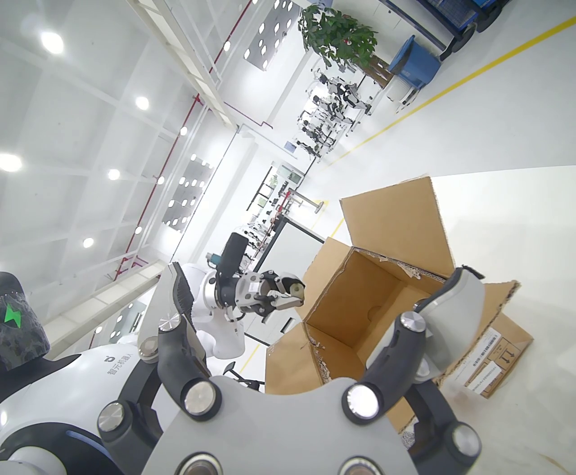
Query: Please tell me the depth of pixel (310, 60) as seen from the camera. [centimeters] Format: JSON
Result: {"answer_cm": 464.2}
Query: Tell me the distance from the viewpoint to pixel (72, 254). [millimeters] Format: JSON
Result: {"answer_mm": 3119}
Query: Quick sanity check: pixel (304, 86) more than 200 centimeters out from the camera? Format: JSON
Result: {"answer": true}
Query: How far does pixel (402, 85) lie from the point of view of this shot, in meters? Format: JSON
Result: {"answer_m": 3.124}
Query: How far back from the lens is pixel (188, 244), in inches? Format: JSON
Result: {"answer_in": 199.0}
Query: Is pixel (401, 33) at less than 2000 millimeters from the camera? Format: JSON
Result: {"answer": false}
